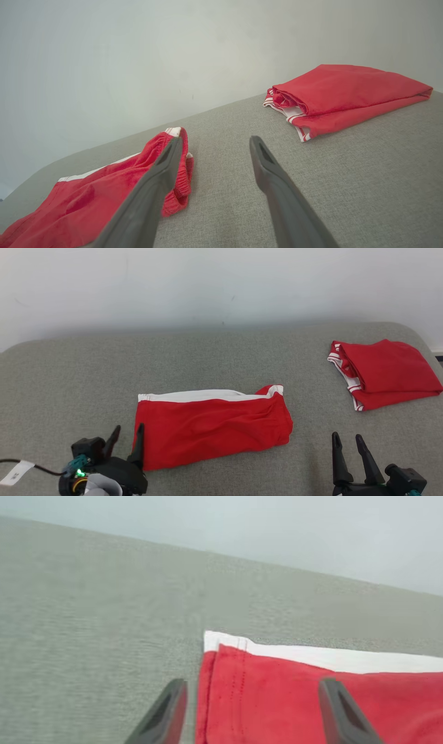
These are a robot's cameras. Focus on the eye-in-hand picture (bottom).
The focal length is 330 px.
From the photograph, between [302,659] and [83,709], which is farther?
[302,659]

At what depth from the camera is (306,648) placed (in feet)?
0.766

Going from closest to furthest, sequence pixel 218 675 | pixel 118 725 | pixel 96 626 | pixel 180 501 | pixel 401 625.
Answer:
pixel 118 725 → pixel 218 675 → pixel 96 626 → pixel 401 625 → pixel 180 501

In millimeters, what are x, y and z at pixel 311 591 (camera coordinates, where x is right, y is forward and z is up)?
(91, 332, 29)

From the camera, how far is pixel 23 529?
0.331 metres

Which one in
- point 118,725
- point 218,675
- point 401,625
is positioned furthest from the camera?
point 401,625

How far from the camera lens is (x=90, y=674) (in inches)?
7.44

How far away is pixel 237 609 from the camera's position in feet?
0.896

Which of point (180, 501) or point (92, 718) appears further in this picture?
point (180, 501)

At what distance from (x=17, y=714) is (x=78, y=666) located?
4.1cm

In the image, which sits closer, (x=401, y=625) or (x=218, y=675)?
(x=218, y=675)

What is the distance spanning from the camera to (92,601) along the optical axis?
247 millimetres

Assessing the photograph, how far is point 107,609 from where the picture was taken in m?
0.242

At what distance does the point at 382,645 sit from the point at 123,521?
1.357 feet

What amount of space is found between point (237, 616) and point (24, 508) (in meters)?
0.410

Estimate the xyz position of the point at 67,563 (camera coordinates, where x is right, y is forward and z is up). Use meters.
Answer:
(-0.125, 0.288, 0.045)

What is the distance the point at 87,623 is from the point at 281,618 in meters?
0.147

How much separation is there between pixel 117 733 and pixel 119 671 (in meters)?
0.043

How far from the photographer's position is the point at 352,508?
1.705ft

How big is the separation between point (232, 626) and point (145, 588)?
78 mm

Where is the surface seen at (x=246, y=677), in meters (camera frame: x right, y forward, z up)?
(0.015, 0.196, -0.035)

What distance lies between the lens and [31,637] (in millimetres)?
206

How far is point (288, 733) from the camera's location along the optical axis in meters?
0.169
